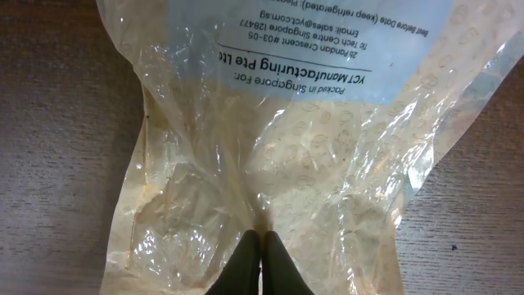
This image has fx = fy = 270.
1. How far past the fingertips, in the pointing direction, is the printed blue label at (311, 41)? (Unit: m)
roughly 0.028 meters
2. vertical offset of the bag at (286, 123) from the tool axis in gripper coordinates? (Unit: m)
0.036 meters up
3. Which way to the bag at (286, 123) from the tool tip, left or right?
right
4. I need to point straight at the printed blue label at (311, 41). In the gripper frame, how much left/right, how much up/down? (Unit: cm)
1.8 centimeters right / 6.6 centimeters up
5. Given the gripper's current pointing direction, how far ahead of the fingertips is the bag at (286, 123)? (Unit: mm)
roughly 28 millimeters
